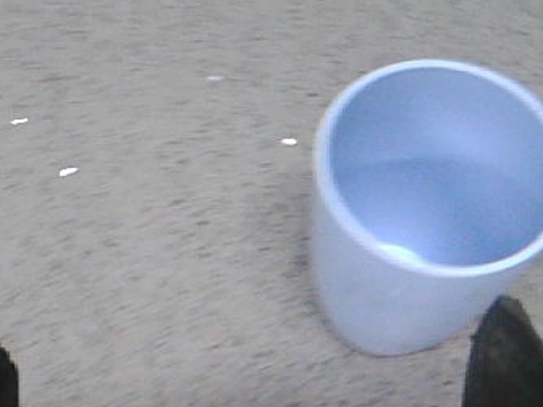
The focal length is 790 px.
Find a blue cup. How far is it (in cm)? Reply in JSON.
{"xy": [448, 176], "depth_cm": 30.2}
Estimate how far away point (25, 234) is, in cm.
34.6
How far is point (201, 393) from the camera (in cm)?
31.2
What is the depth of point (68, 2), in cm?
41.9
